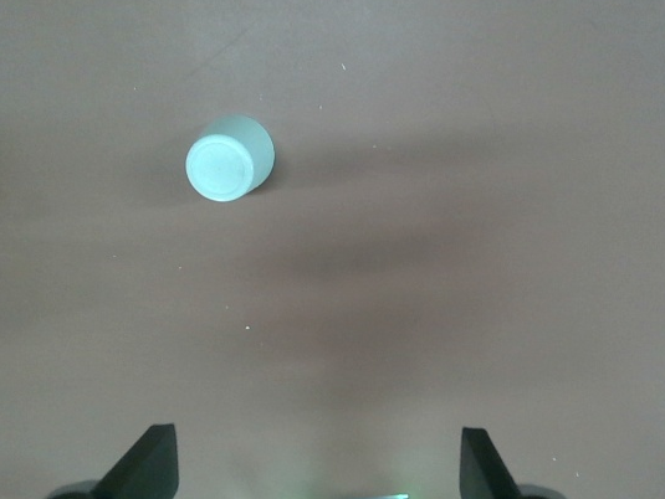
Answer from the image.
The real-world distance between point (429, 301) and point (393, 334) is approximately 2.3 inches.
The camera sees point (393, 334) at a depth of 21.7 inches.
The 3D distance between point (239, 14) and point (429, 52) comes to 7.0 inches.
